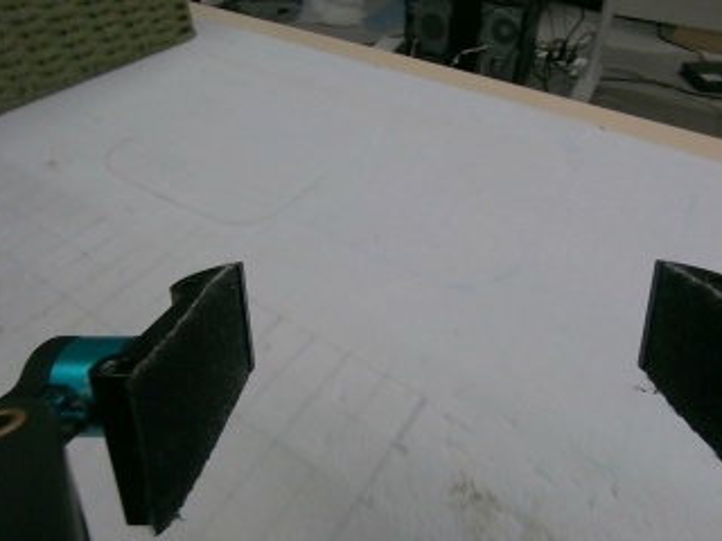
Checking: how far is the surface at (x=201, y=393) from my camera right now? Tell me briefly.
=> Maybe 8.0 cm.
Any idea how far the surface at (x=156, y=312) is from the surface at (x=549, y=508)? Answer in a sentence.
=> They're about 18.8 cm apart.
Would you say the surface at (x=425, y=210) or the surface at (x=590, y=449) is farther from the camera? Answer in a sentence.
=> The surface at (x=425, y=210) is more distant.
